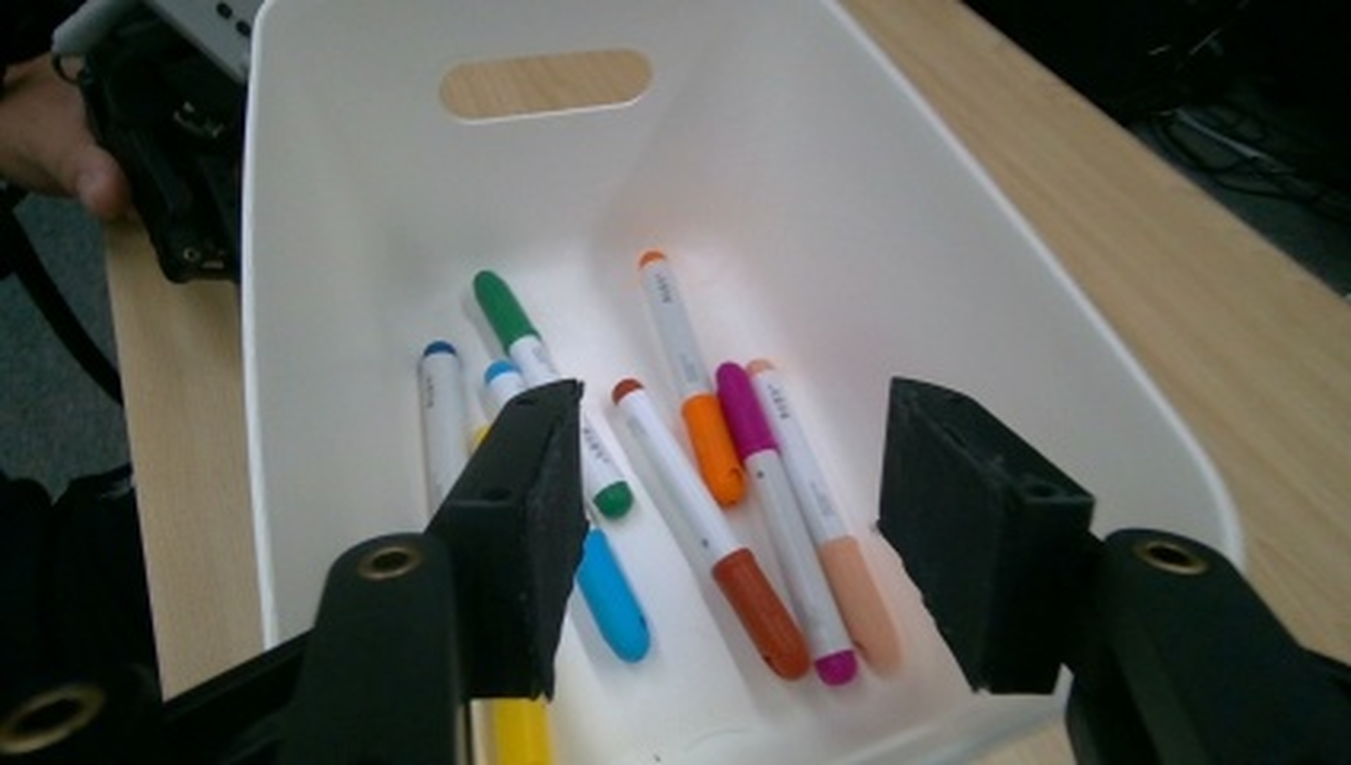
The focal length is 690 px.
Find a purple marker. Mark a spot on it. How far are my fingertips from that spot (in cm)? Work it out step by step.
Where the fingertips would meet: at (728, 435), depth ~ 11.2 cm
Purple marker: at (753, 438), depth ~ 27.9 cm
Ahead = object depth - fingertip depth = 27.9 - 11.2 = 16.7 cm
Right of the fingertips ~ 2.3 cm
Down from the fingertips ~ 1.4 cm
Distance = sqrt(ahead**2 + right**2 + down**2) = sqrt(16.7**2 + 2.3**2 + 1.4**2) = 16.9 cm
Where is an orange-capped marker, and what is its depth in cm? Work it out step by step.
Pixel: (747, 591)
Edge pixels: (615, 393), (798, 673)
Size in the image = sqrt((798 - 615)**2 + (673 - 393)**2) = 334 px
Physical size ~ 13.1 cm
Distance = focal length * physical size / size in the image = 690 * 13.1 / 334 = 27.1 cm
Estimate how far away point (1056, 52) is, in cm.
143.5
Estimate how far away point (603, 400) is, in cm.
30.3
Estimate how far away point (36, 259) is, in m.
0.320
